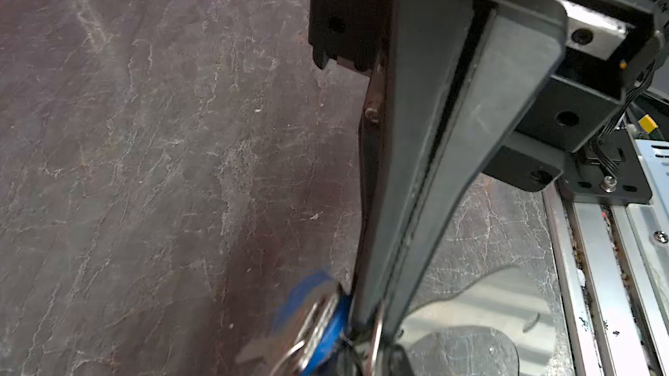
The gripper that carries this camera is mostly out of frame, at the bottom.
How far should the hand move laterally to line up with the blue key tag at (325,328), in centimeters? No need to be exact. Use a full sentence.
Compared with the fingertips, the blue key tag at (325,328) sits off to the side by 1 centimetre to the left.
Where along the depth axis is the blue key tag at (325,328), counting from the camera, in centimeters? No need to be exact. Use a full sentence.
From the viewpoint of this photo, the blue key tag at (325,328) is 10 centimetres away.
